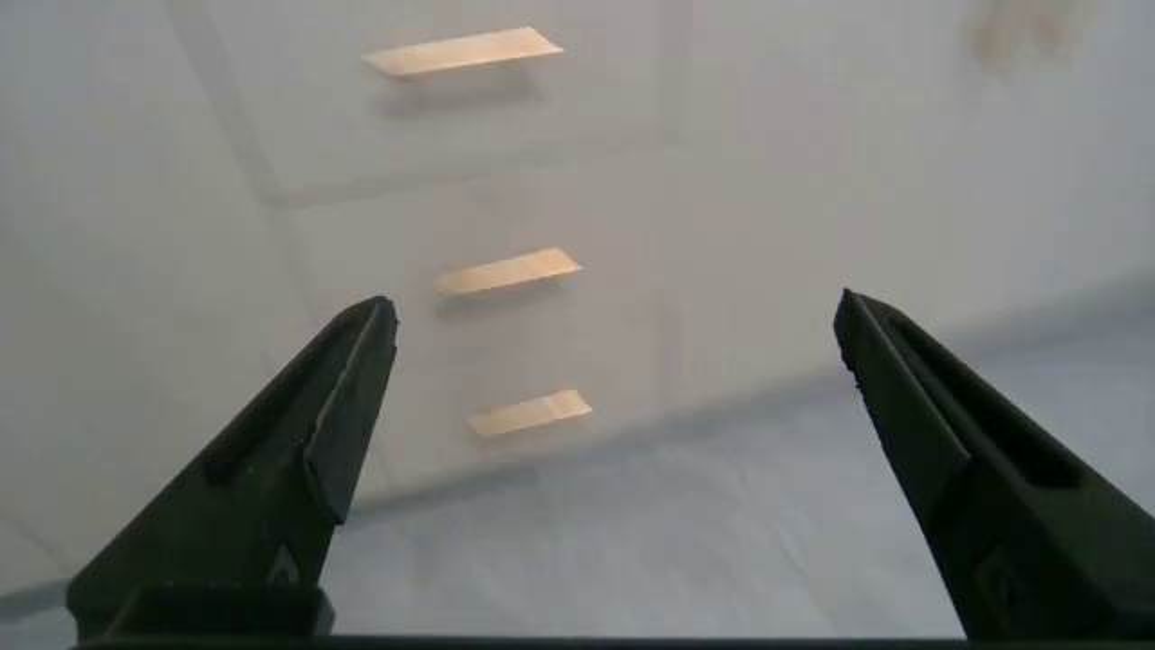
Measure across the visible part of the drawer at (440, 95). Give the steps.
Actual size ≈ 40.7 cm
Edge pixels: (237, 95), (657, 95)
Size in pixels = 657 − 237 = 420 px
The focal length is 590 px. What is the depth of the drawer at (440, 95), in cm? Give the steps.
Depth = focal length × actual size / size in pixels = 590 × 40.7 / 420 = 57.2 cm
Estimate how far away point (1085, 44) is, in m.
0.756
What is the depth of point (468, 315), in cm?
73.6
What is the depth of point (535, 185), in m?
0.657
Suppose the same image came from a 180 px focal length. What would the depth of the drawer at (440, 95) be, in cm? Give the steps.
Depth = focal length × actual size / size in pixels = 180 × 40.7 / 420 = 17.4 cm
